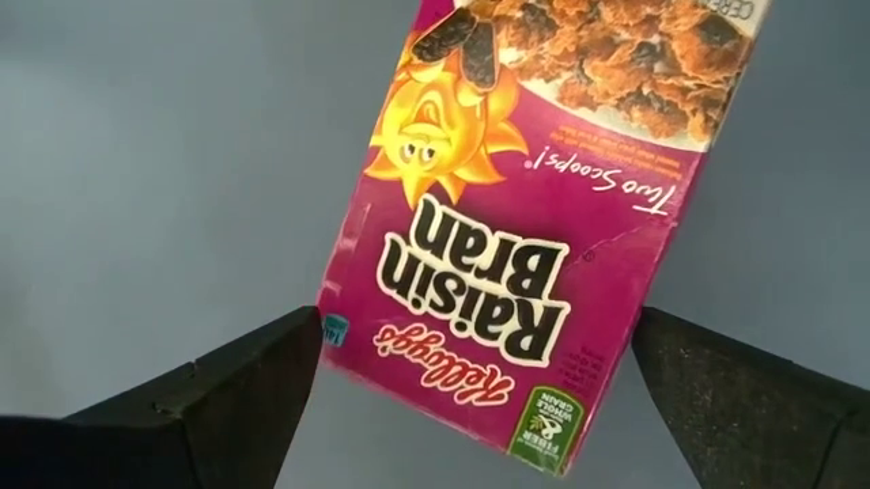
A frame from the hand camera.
**Question:** tcp to the pink Raisin Bran box at 558,102 along the approach axis, how far
Use millimetres.
**Answer:** 9 millimeters

**Question:** wrist view, fingers at the pink Raisin Bran box at 558,102, up or down?
**Answer:** up

**Question:** Which side of the fingers is the pink Raisin Bran box at 558,102 on, and how far over (millimetres)?
**Answer:** 17 millimeters right

